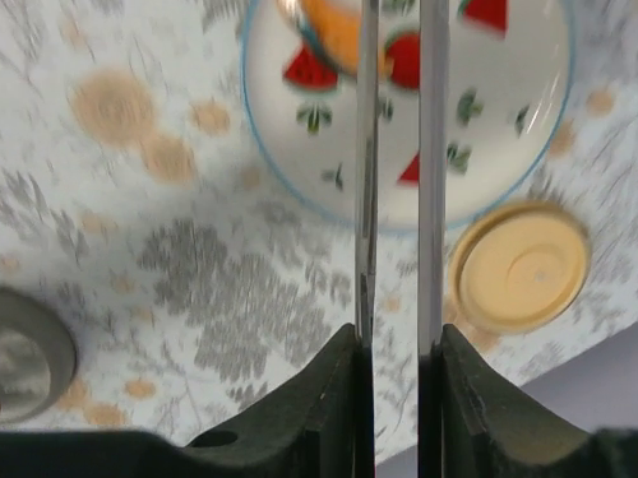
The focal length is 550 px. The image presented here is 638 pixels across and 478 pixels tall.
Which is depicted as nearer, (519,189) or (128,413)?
(519,189)

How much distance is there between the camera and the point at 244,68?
0.327 m

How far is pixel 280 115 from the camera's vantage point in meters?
0.350

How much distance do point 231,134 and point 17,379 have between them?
223mm

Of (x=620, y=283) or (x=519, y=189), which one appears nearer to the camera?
(x=519, y=189)

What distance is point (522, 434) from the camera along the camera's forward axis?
70 millimetres

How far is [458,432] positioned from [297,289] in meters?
0.333

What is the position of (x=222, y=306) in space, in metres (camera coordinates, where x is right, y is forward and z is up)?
(-0.069, 0.418, -0.050)

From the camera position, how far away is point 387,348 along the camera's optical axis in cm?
44.8

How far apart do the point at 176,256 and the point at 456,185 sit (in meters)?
0.200

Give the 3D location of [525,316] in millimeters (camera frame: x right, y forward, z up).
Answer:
(170, 433, -64)

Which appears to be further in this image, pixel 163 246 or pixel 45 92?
pixel 163 246

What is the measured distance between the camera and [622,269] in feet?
1.419

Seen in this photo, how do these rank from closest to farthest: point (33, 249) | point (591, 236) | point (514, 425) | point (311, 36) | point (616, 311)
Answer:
point (514, 425) → point (311, 36) → point (33, 249) → point (591, 236) → point (616, 311)

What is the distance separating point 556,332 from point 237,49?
33.9 cm

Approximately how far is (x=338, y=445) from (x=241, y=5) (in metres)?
0.296

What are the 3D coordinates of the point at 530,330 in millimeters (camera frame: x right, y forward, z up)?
(182, 453, -79)

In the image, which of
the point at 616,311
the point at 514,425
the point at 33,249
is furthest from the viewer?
the point at 616,311

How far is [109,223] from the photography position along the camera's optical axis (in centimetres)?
38.5

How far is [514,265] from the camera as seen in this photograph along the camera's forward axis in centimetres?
41.0

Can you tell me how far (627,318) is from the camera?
456 mm

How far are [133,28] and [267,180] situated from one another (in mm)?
115

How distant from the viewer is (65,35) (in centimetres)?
33.5
